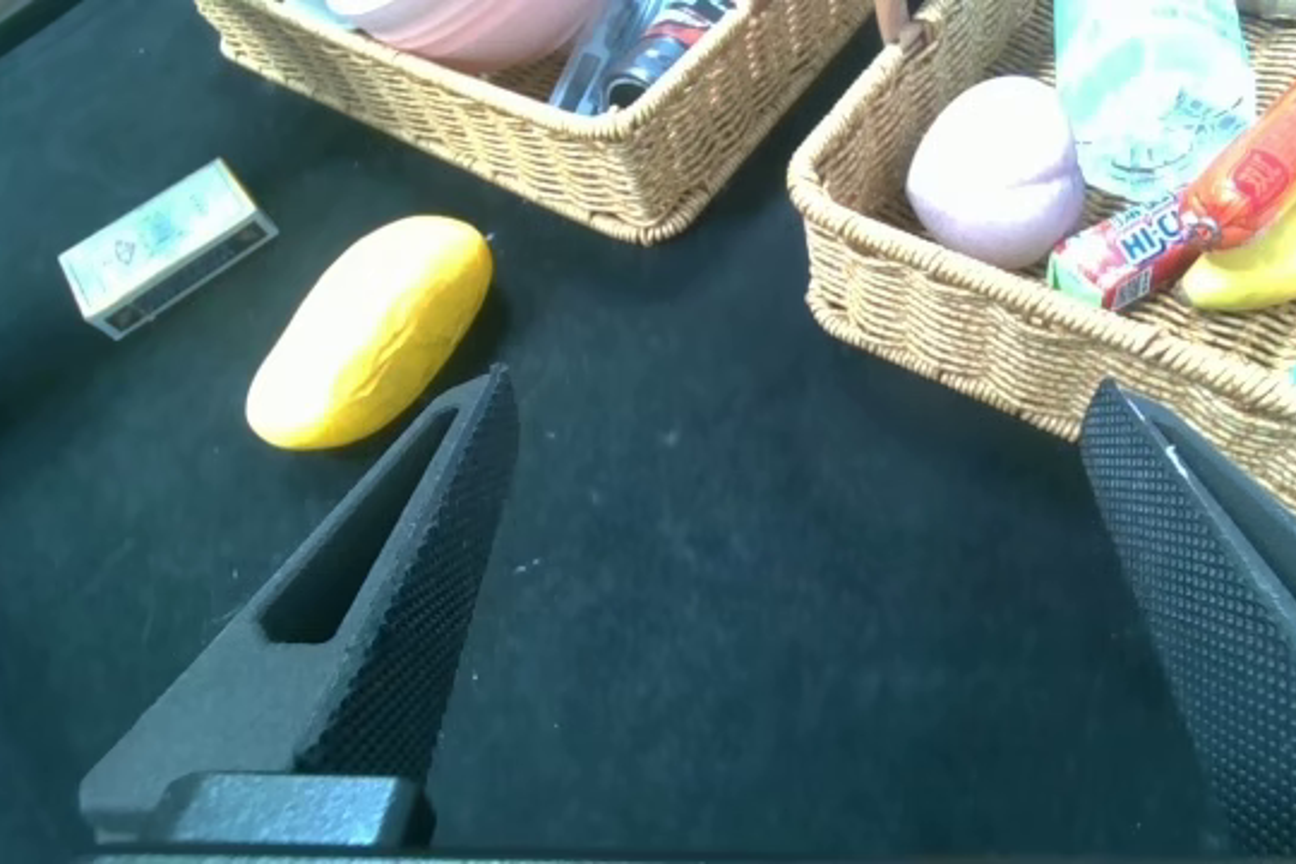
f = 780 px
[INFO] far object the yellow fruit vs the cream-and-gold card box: The cream-and-gold card box
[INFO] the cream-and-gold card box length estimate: 98 millimetres
